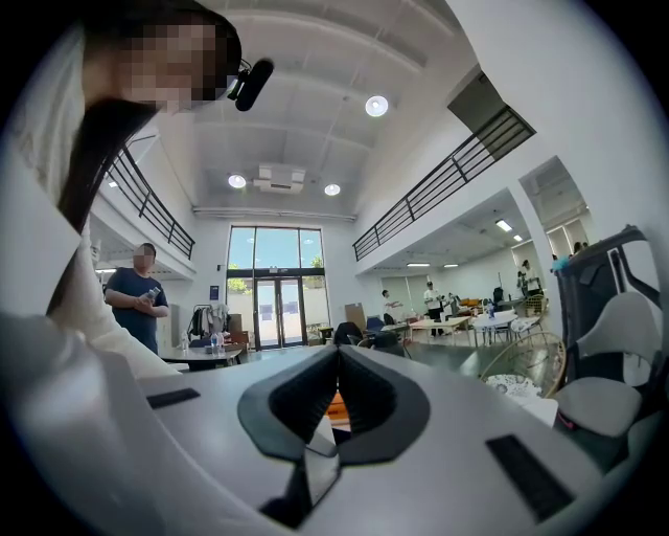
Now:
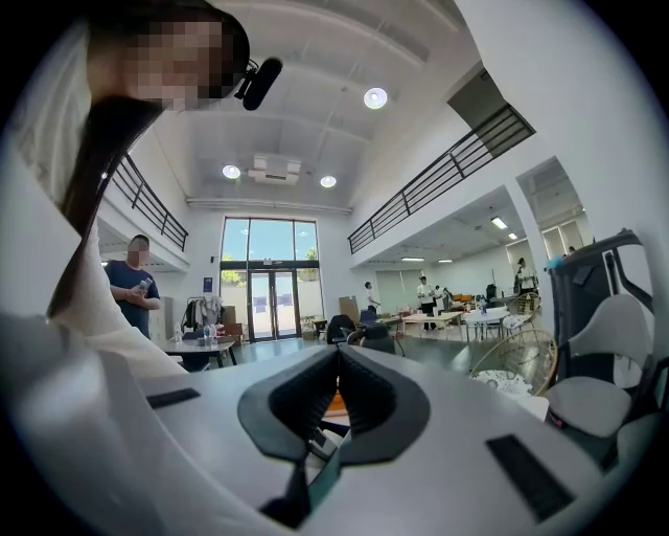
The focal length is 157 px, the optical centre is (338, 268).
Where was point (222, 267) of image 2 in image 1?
[228, 275]
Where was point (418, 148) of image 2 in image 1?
[420, 154]
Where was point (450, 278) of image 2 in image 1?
[456, 283]
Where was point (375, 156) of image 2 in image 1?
[378, 163]
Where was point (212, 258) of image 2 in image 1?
[219, 266]
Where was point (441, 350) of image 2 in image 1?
[449, 355]
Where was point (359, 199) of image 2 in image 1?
[363, 206]
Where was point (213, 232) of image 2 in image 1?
[220, 241]
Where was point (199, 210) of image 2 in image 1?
[205, 219]
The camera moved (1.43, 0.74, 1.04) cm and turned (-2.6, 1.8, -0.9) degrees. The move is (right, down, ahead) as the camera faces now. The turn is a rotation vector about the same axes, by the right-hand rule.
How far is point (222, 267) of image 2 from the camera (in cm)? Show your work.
Same point in image 1: (228, 275)
Lens distortion: too large to triangulate
Depth ≈ 426.0 cm
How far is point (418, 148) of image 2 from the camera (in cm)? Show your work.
Same point in image 1: (420, 154)
Lens distortion: too large to triangulate
Depth ≈ 295.6 cm
